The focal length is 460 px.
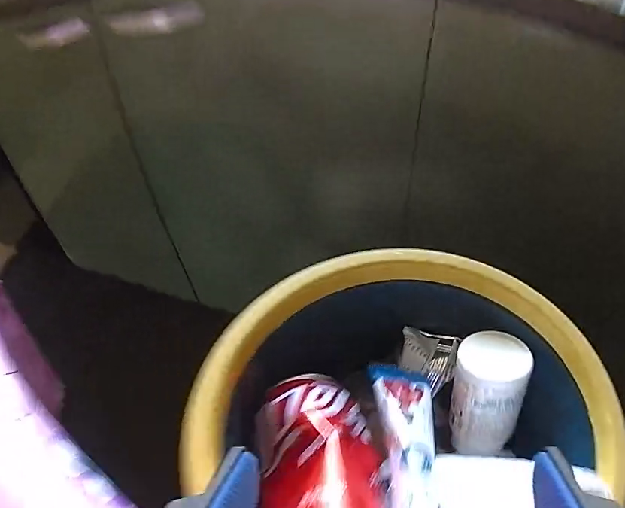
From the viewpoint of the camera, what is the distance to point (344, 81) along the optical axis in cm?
45.7

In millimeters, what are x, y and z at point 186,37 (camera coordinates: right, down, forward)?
(-150, -249, 475)

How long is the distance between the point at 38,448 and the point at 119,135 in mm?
556

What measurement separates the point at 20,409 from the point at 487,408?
274 mm

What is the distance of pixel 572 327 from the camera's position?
0.778ft

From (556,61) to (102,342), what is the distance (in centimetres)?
96.8

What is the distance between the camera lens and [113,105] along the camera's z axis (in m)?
0.600

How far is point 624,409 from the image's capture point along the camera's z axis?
696 millimetres

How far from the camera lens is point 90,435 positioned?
81.2cm

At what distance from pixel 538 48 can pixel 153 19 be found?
0.393 metres

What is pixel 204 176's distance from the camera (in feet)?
2.139

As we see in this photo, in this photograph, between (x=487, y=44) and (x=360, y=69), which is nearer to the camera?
(x=487, y=44)

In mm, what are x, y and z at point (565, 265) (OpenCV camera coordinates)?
(312, 5, 516)

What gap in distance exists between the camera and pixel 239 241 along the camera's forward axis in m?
0.746

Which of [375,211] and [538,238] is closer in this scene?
[538,238]

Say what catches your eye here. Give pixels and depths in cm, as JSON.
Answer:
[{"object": "white bottle", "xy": [488, 400], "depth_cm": 24.9}, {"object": "white-and-blue tube", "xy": [409, 448], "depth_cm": 22.1}, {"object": "red can", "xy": [319, 471], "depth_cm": 20.3}]

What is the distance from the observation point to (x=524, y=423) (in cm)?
27.0
